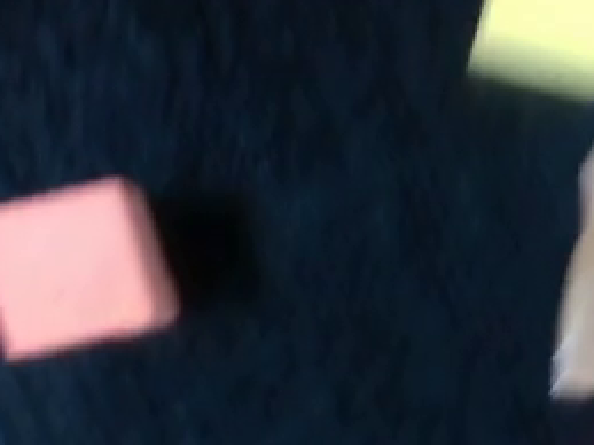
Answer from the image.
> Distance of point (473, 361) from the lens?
36 cm
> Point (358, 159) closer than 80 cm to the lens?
yes
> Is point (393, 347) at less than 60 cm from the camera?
yes
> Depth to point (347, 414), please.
36 cm
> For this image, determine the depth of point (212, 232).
37 cm
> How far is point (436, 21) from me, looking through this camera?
37 cm
